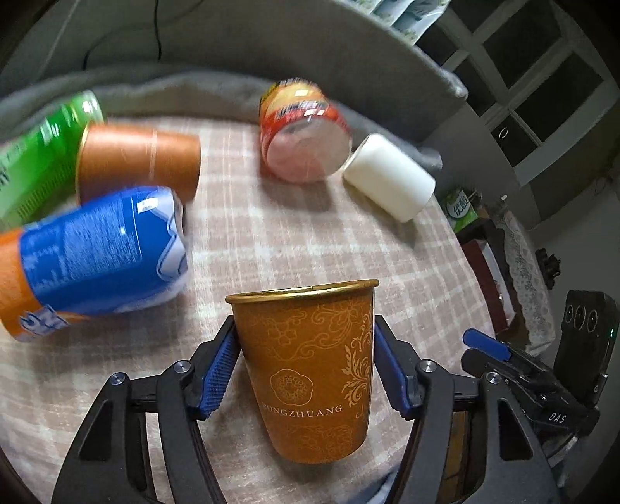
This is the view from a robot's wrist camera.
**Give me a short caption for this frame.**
Gripper around an orange-brown paper cup

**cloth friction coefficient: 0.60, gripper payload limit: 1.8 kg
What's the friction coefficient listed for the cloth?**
0.60

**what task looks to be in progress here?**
Picking up or placing a cup

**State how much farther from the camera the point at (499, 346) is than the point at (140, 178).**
5.6 cm more distance.

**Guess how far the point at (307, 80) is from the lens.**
Looks like 25.1 cm.

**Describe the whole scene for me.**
A black gripper with blue pads has its jaws on either side of a patterned orange-brown cup over a checked cloth. Several other containers lie around it, including a blue and orange one, a green one, a white one and another brown cup. A second gripper is visible at the right, and there's a paned window or door in the background.

